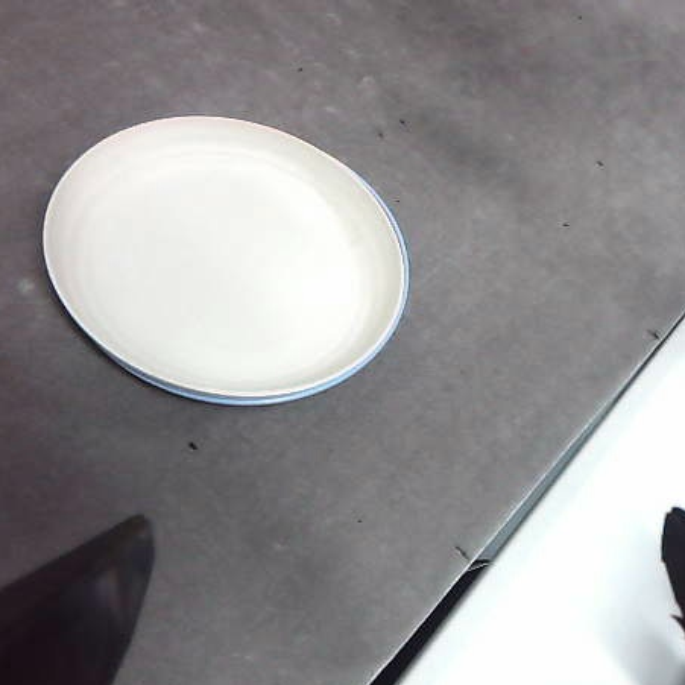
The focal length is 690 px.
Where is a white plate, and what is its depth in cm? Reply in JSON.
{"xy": [228, 262], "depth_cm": 43.0}
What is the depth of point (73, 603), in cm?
9.7
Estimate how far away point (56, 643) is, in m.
0.09
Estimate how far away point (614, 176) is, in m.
0.56
